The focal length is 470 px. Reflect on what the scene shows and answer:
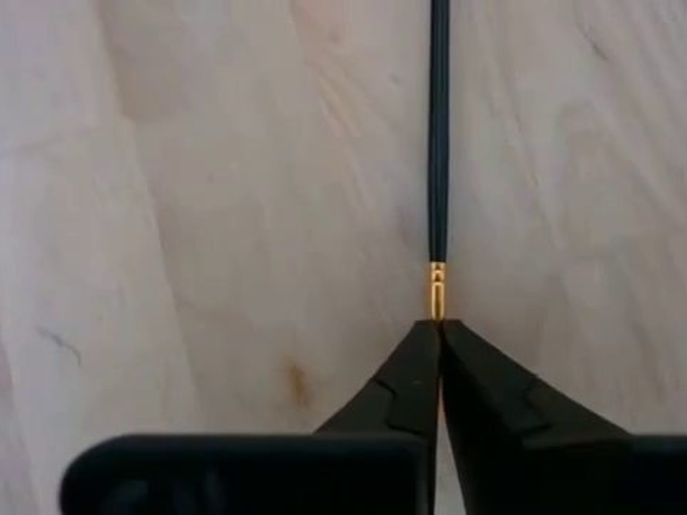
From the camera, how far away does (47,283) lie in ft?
0.425

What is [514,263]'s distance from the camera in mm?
106

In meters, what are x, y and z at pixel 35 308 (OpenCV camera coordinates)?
(-0.080, 0.013, 0.130)

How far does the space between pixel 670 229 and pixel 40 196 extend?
0.158 m

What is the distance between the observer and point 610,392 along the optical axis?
3.95 inches

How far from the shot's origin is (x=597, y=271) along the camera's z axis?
102 millimetres

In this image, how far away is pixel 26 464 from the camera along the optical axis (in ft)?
0.422

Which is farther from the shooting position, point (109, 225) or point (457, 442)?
point (109, 225)

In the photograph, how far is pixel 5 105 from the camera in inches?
5.29

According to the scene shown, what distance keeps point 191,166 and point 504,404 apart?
0.096m

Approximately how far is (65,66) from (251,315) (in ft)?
0.275

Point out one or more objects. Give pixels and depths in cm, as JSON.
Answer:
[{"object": "thin dark-handled brush", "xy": [438, 136], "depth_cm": 10.8}]

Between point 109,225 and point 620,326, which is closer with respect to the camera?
point 620,326

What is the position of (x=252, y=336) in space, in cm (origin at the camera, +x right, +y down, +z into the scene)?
(-2.2, 2.0, 11.8)

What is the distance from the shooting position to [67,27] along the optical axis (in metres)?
0.132

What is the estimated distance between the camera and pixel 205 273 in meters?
0.121

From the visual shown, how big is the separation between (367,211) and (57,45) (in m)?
0.095
